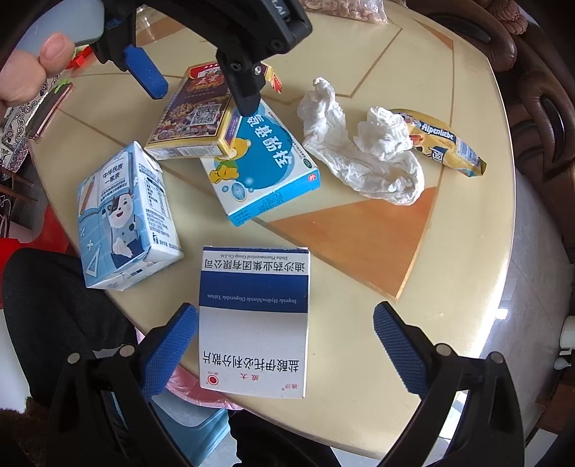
Find the depth of the point at [445, 232]. Use cm. No need to be exact.
=> 14 centimetres
Distance of the milk carton from the lens (cm)? No need to be exact.
=> 10 centimetres
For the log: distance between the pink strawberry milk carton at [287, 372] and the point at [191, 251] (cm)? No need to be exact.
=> I can't find the pink strawberry milk carton in this picture.
Quick one: depth of the crumpled tissue (cm)? No need to be exact.
=> 13 centimetres
Does the point at [165, 291] lie farther from the camera than the white-and-blue box at [255, 316]?
=> yes
